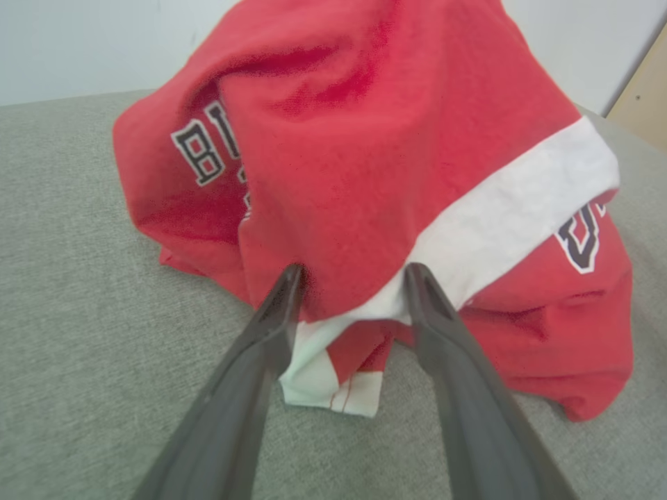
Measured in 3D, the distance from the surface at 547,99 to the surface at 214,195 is 13.3 cm.
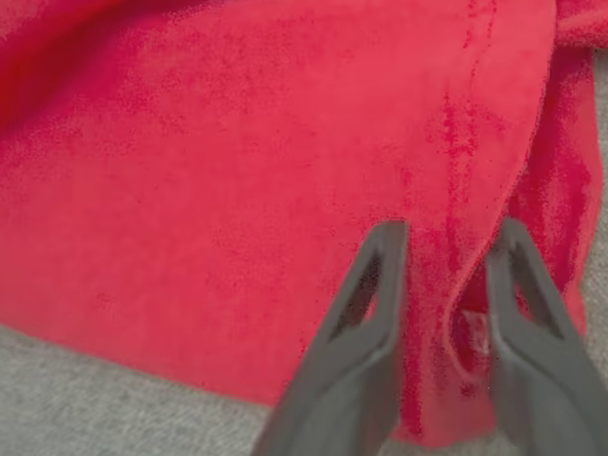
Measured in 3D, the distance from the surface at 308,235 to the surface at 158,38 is 6.1 cm.
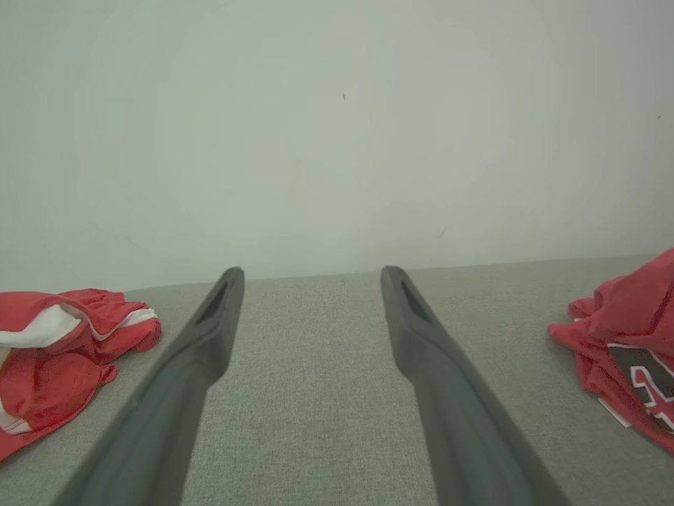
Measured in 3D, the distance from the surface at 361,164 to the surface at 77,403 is 51.4 cm.
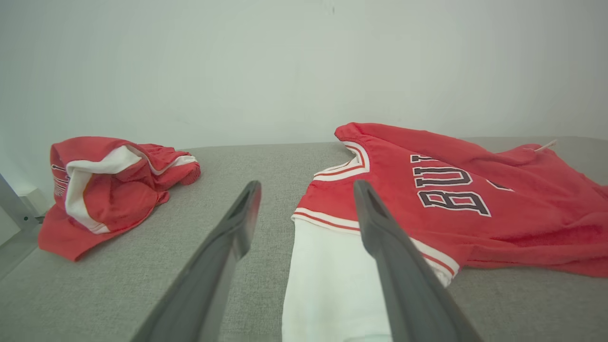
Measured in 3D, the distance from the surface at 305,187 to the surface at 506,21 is 62.3 cm.
